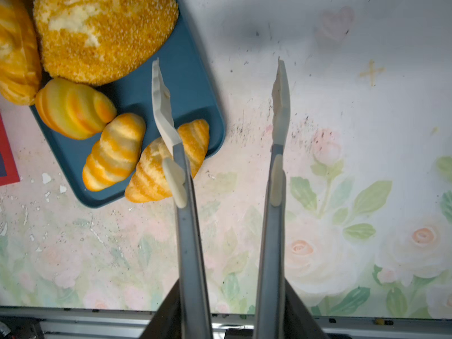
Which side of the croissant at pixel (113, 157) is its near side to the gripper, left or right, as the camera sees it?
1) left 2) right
2)
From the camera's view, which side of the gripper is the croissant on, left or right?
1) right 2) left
2)
